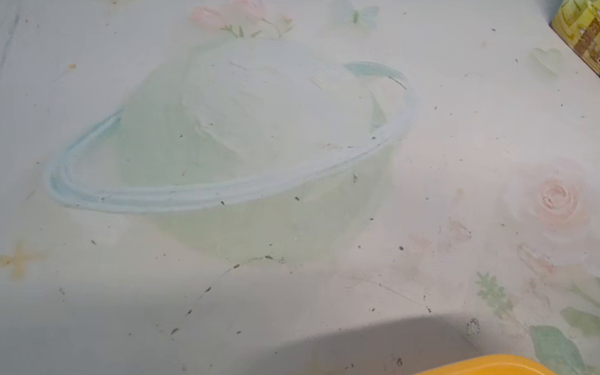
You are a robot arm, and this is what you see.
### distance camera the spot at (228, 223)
30 centimetres

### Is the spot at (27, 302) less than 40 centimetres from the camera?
Yes

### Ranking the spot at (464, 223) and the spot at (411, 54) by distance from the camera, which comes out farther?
The spot at (411, 54)

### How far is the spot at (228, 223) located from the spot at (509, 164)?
23 centimetres

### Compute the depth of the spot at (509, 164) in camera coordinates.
34 centimetres

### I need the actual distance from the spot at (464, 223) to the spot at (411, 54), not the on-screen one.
17 centimetres

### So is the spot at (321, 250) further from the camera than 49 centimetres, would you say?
No

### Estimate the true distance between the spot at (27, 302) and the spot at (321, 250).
17 centimetres

